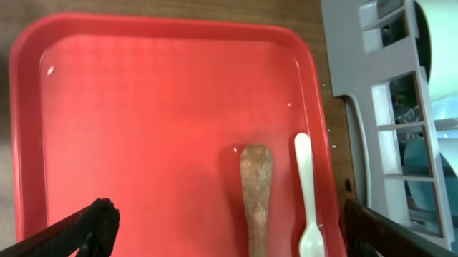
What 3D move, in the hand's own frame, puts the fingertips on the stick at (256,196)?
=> It's 1.1 inches to the right, 3.4 inches down and 4.1 inches forward in the gripper's frame.
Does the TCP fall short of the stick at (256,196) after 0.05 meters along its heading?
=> Yep
